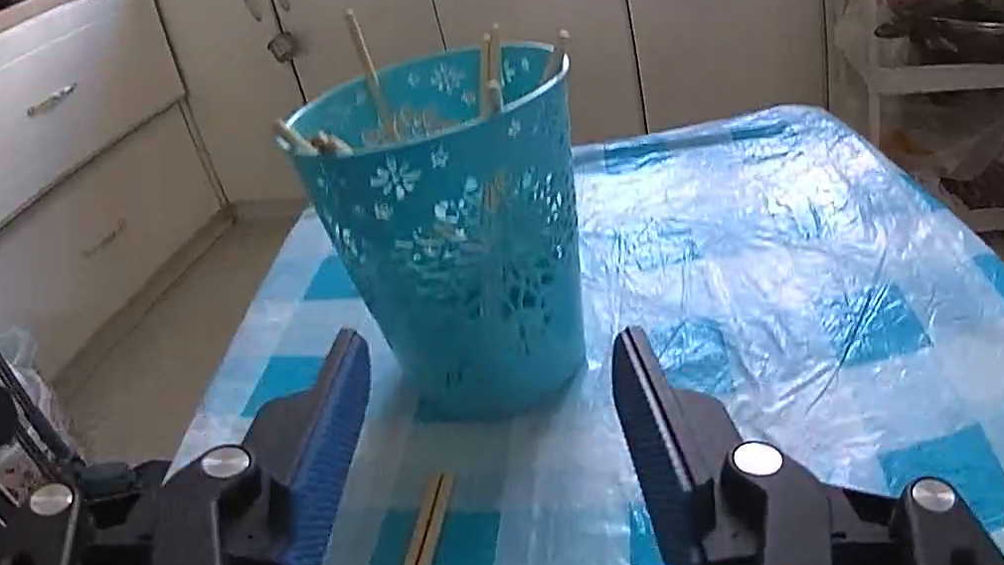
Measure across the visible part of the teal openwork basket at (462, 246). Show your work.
Actual span: about 19.3 cm
Opposite edges: (409, 59), (526, 410)
Span in pixels = sqrt((526 - 409)^2 + (410 - 59)^2) = 370 px
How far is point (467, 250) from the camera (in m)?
0.240
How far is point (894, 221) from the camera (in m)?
0.335
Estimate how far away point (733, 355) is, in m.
0.290
